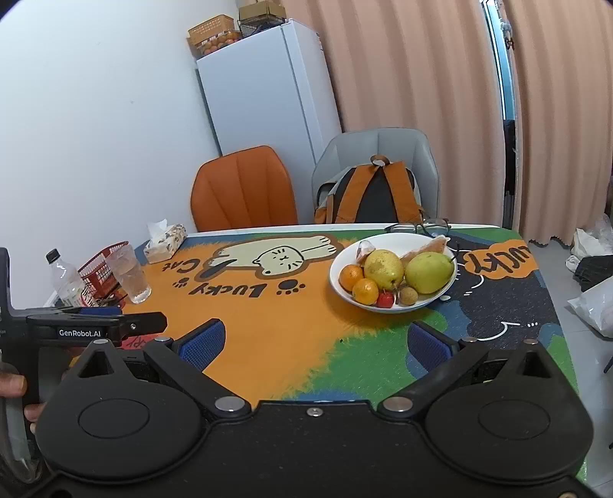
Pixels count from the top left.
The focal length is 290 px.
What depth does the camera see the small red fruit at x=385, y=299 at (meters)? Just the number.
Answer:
0.40
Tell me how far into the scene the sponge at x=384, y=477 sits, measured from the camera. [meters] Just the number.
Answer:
not in this picture
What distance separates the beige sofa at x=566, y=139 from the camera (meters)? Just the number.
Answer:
can't see any beige sofa
